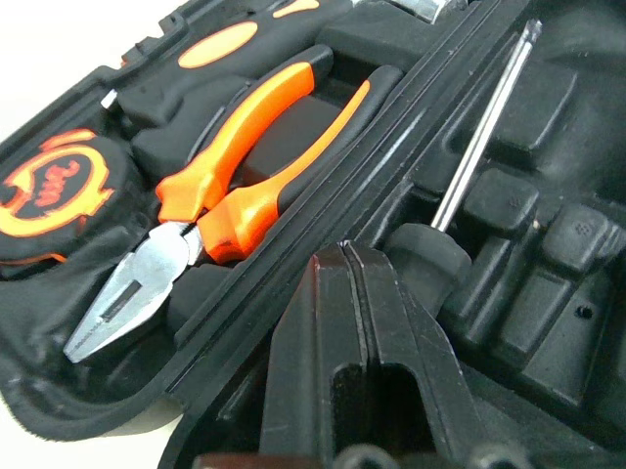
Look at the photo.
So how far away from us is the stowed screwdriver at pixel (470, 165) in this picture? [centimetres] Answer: 11.6 centimetres
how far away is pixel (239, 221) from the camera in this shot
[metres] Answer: 0.115 metres
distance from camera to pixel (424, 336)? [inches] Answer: 2.5 inches
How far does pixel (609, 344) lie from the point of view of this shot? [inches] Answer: 3.5 inches
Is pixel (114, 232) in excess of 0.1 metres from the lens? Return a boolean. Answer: true
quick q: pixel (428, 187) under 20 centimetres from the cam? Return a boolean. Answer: true
